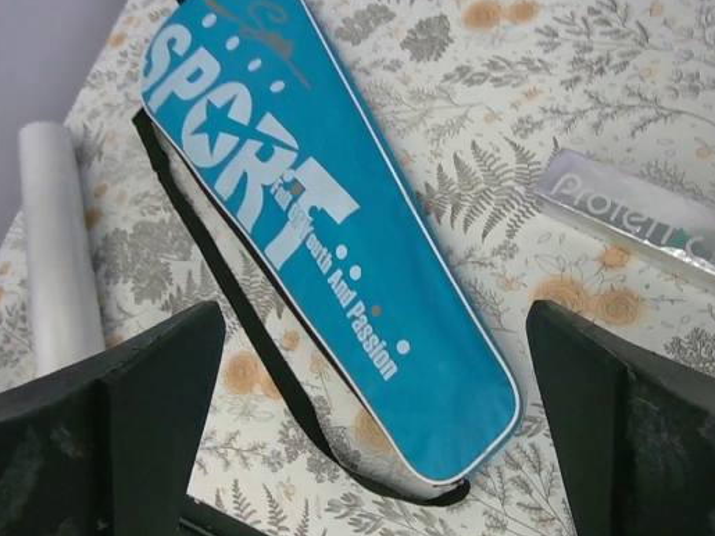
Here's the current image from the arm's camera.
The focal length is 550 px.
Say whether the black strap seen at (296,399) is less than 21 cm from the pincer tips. no
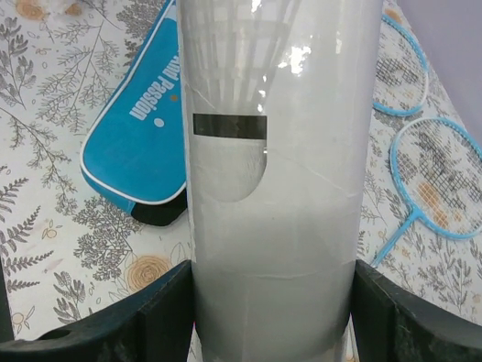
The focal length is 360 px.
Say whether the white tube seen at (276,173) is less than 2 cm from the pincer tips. no
